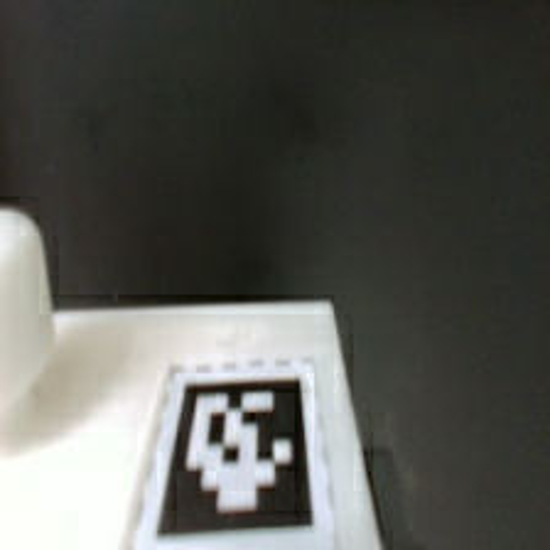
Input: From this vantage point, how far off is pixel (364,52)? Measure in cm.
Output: Looks like 12.0 centimeters.
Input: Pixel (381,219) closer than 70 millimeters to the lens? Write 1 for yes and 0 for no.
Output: 0
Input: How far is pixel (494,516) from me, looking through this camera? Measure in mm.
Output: Pixel (494,516) sits about 150 millimeters away.
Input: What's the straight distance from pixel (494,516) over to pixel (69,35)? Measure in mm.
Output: Around 177 millimeters.
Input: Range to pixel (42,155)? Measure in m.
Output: 0.125 meters or so.
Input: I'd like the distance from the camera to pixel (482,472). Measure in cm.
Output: Roughly 14.7 centimeters from the viewpoint.
